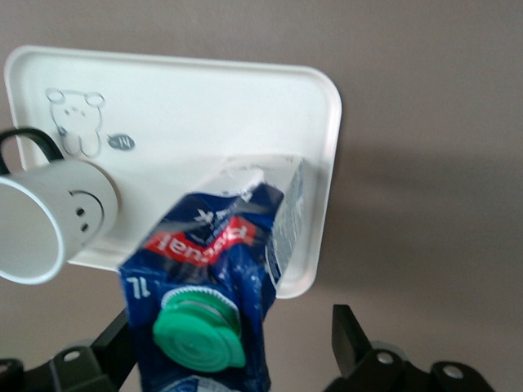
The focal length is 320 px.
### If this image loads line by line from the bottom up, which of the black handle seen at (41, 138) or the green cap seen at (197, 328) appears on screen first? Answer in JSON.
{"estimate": "the green cap"}

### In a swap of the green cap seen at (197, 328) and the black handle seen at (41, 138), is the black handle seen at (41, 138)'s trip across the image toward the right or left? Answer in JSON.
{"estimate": "right"}

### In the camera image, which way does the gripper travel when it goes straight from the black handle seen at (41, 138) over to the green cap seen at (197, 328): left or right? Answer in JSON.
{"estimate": "right"}

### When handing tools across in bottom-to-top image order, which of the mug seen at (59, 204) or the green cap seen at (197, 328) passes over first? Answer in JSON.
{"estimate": "the green cap"}

